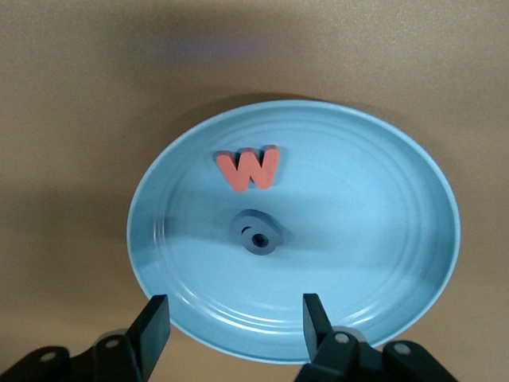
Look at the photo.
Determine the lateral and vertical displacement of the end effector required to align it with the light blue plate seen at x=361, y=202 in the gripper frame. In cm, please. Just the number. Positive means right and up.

[7.6, 5.0]

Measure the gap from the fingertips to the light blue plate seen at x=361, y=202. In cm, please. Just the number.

9.6

